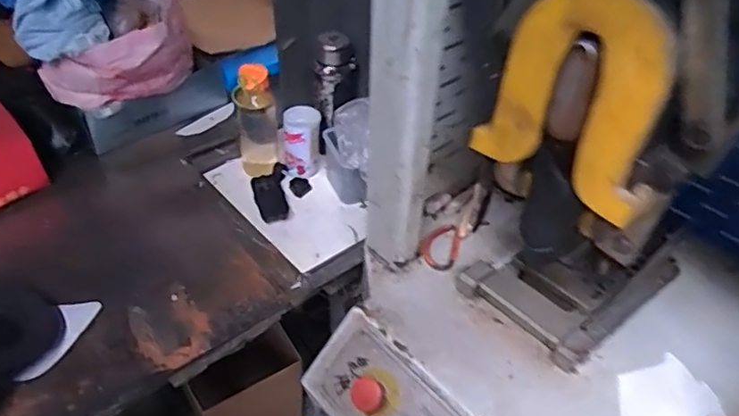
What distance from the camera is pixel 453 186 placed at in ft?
2.87

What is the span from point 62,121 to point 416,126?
0.78 metres

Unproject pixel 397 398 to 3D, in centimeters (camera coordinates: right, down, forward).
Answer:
(3.1, 21.6, 67.1)

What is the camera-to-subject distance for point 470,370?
0.68 m

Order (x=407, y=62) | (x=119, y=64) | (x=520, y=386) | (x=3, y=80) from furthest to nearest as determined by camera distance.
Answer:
(x=3, y=80) → (x=119, y=64) → (x=520, y=386) → (x=407, y=62)

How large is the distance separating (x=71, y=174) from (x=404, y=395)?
75.9cm

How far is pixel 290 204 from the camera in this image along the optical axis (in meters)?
1.02

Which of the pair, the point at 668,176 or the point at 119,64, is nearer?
the point at 668,176

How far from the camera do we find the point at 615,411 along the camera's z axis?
0.64 m

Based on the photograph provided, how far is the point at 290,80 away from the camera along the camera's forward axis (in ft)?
3.57

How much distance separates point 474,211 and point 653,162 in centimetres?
36.5

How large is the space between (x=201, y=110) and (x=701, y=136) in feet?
3.07

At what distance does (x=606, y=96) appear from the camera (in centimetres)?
48.0

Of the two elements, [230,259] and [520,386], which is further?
[230,259]

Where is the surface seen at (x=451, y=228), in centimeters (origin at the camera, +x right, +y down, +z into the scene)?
(11.1, 3.0, 83.2)

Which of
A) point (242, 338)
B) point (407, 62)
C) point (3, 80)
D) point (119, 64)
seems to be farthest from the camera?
point (3, 80)

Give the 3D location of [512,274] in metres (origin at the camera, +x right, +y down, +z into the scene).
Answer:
(0.175, 0.083, 0.747)

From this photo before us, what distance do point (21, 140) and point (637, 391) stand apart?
3.393ft

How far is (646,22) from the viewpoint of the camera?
442 mm

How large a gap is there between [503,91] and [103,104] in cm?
78.8

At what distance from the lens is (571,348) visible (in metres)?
0.67

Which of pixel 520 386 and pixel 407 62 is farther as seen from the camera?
pixel 520 386

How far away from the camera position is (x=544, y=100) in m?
0.52
